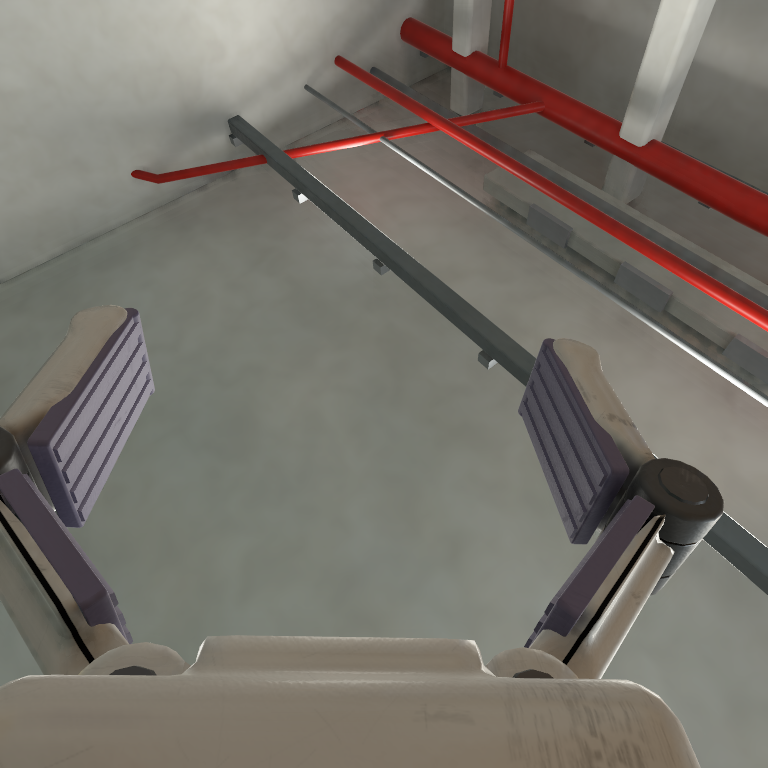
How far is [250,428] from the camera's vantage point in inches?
176.95

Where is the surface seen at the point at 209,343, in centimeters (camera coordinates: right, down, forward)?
(-165.0, -38.3, 504.4)

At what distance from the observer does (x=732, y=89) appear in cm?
513.9

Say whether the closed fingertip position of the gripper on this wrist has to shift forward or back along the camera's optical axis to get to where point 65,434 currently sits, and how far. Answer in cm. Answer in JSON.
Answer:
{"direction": "back", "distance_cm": 4.2}

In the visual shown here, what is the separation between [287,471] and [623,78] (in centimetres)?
561.1

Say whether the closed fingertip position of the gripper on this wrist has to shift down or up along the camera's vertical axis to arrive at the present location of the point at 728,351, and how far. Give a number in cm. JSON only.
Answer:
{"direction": "up", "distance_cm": 26.0}

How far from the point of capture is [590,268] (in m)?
5.243

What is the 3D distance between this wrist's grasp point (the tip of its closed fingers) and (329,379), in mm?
4607

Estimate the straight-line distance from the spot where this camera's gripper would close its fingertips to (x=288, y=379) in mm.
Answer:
4689

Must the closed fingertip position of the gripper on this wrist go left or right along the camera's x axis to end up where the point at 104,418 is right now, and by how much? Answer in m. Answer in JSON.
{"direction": "left", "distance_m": 0.047}

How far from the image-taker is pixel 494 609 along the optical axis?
3.580 metres

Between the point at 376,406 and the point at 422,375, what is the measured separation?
502 millimetres

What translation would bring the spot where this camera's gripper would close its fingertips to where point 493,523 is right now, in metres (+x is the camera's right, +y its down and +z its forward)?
(0.811, 1.026, 3.768)

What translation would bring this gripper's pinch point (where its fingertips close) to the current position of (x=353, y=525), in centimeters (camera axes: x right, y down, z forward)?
(-21.7, 105.8, 383.2)

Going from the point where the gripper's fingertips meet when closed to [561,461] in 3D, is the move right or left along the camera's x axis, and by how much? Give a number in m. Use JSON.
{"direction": "right", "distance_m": 0.049}

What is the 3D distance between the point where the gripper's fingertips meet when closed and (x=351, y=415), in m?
4.378

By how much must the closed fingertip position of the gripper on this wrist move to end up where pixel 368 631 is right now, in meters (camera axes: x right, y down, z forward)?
(-0.094, 1.656, 3.422)

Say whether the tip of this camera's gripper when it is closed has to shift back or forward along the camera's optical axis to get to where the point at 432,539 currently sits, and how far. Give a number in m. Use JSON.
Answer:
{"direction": "forward", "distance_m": 3.734}

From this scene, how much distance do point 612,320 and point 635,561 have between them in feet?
17.182

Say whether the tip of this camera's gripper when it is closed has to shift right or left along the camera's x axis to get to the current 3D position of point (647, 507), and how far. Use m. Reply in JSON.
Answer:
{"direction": "right", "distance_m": 0.056}
